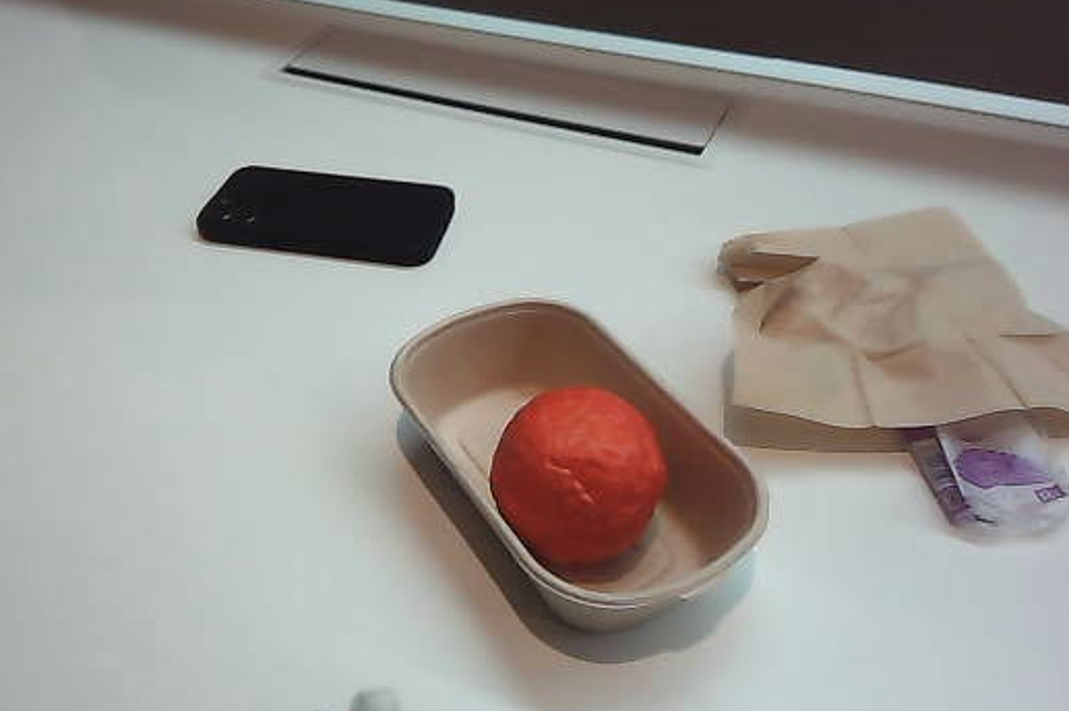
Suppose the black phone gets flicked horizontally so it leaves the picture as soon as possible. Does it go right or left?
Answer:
Left
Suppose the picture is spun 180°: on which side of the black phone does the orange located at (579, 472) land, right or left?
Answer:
Left
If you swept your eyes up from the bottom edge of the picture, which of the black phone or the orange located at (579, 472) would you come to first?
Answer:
The orange
